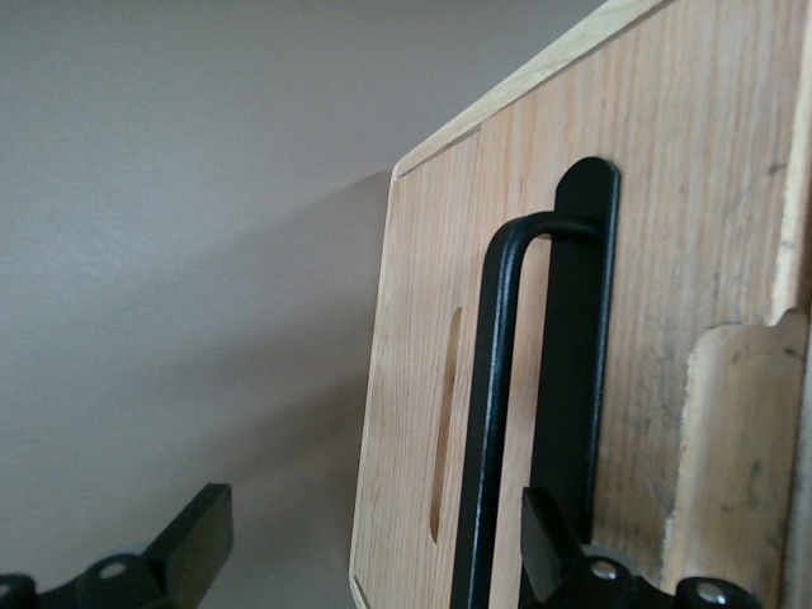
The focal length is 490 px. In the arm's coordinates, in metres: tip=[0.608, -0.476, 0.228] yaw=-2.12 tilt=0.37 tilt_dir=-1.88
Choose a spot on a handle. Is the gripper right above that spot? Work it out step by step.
Handle: pixel (489, 419)
Where the gripper would land: (286, 359)
Gap right in the image ≈ 0.026 m
Gap up in the image ≈ 0.022 m (measured in the arm's xy plane; from this camera angle, the point appears below the landing spot)
Image right, in the arm's axes = (cos(yaw), sin(yaw)) = (cos(-2.12), sin(-2.12)) = (-0.522, -0.853)
Image up, in the arm's axes = (-sin(yaw), cos(yaw)) = (0.853, -0.522)
Move = gap right · image right + gap up · image up = 0.026 · (-0.522, -0.853) + 0.022 · (0.853, -0.522) = (0.005, -0.034) m
New position = tip + move = (0.608, -0.476) + (0.005, -0.034) = (0.613, -0.510) m
Length of the move = √(0.005² + (-0.034)²) = 0.034 m
Lined up (within 0.02 m)? 0.034 ≥ 0.02, so no
